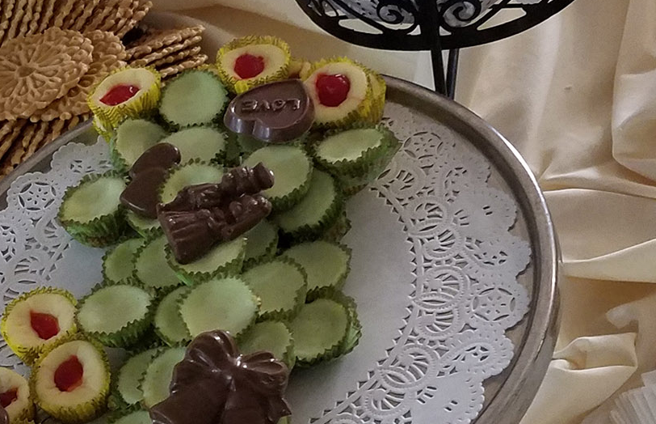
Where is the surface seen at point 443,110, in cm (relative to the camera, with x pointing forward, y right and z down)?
(78, 9, -8)

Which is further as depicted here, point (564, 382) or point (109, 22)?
point (109, 22)

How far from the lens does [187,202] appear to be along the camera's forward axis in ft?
2.22

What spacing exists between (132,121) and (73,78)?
0.52 ft

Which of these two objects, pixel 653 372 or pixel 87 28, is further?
pixel 87 28

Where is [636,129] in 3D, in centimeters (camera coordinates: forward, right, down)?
(95, 29, -8)

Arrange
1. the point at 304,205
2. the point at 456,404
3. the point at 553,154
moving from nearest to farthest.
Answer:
the point at 456,404 → the point at 304,205 → the point at 553,154

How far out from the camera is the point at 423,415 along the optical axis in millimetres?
592

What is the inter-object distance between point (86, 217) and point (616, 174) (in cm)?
49

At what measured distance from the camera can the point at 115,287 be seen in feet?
2.26

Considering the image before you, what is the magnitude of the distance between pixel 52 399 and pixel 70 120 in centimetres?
34

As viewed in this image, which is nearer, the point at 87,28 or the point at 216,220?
the point at 216,220

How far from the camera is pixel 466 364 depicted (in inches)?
24.1

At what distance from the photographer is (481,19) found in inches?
30.4

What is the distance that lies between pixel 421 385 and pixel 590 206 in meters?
0.37

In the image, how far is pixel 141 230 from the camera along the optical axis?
716mm

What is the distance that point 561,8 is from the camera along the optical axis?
0.81m

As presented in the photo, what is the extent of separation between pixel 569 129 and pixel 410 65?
0.18 metres

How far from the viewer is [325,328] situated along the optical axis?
0.64 m

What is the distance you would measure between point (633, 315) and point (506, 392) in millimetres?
268

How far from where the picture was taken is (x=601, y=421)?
77 centimetres

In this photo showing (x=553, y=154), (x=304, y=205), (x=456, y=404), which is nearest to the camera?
(x=456, y=404)

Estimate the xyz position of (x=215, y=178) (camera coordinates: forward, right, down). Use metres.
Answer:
(0.72, -0.08, -0.02)
